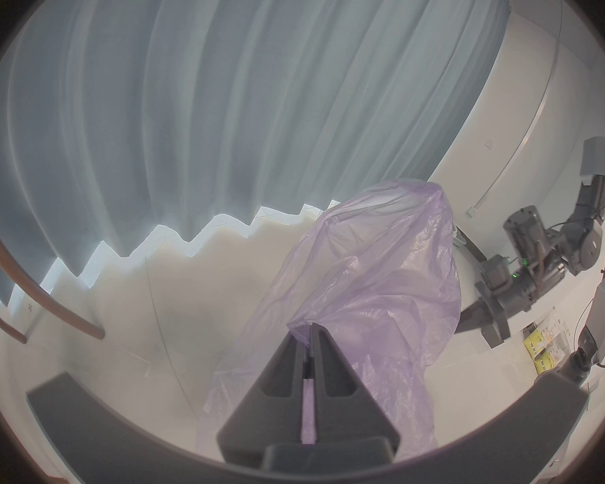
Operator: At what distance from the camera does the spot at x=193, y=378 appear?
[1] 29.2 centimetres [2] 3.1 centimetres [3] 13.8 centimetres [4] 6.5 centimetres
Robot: 1
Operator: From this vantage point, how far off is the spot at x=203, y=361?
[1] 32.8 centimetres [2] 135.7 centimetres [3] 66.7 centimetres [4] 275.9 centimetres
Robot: 1
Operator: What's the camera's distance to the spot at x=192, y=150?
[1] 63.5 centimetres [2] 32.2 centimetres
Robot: 2
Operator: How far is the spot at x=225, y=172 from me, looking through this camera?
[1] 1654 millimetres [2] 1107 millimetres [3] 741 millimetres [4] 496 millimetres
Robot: 4
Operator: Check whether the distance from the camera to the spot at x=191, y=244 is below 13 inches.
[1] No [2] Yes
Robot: 1
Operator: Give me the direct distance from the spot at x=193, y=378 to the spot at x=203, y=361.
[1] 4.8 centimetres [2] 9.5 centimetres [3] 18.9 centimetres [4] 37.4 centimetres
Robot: 1
